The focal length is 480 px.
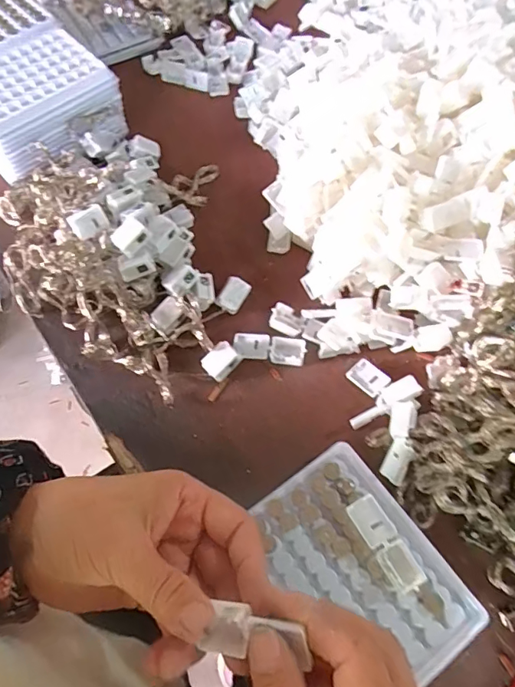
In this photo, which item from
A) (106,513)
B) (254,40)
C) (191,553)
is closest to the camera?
(106,513)

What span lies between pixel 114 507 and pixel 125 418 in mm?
134

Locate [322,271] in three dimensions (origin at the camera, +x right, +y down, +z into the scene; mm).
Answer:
(52, -58, 384)

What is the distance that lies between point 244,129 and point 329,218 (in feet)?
0.588

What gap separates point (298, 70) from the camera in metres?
0.484

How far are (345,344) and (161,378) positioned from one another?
5.63 inches

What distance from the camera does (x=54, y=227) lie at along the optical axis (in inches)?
16.46

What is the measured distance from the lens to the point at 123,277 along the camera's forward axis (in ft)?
1.241

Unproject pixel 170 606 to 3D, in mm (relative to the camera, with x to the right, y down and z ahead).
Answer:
(-38, 116, 210)

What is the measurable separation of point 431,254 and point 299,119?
0.201m

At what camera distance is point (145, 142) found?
0.463 metres

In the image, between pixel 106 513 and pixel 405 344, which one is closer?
pixel 106 513

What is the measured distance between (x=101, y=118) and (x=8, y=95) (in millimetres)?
79

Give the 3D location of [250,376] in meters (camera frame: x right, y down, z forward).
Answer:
(-0.006, 0.025, 0.371)

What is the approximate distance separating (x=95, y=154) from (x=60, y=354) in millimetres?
197

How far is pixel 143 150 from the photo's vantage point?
1.501 ft

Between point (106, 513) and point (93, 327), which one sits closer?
point (106, 513)

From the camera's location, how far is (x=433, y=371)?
352mm

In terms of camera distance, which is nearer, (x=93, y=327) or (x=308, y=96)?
(x=93, y=327)

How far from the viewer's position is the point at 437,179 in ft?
1.179

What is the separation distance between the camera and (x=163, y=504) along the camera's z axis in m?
0.245

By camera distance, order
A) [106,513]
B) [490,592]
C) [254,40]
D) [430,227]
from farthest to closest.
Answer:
[254,40], [430,227], [490,592], [106,513]

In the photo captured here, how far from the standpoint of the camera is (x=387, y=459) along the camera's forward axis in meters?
0.312
